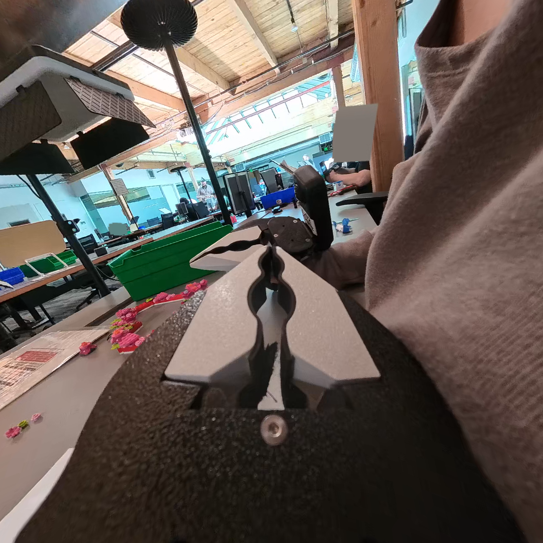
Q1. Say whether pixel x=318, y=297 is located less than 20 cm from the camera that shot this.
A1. Yes.

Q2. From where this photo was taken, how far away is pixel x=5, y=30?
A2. Roughly 190.1 cm from the viewpoint.

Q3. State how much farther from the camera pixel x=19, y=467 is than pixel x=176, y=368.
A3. About 13.2 cm further away.

